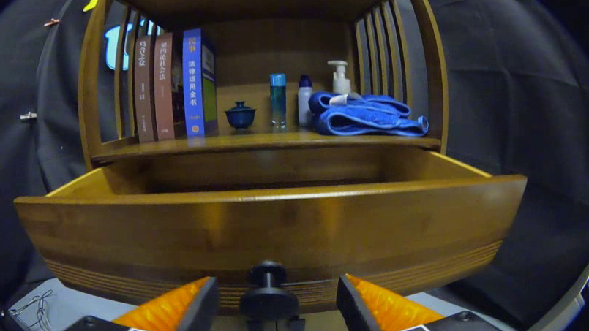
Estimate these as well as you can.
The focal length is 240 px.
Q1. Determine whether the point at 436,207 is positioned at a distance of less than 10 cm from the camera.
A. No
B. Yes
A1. A. No

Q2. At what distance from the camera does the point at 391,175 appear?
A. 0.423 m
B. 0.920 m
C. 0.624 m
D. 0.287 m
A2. A. 0.423 m

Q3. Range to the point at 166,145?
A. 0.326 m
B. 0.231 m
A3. A. 0.326 m

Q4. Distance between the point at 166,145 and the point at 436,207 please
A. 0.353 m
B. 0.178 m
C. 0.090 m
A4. A. 0.353 m

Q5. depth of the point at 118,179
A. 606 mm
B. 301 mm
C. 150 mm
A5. B. 301 mm

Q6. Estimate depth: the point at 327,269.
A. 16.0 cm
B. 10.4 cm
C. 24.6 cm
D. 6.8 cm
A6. A. 16.0 cm

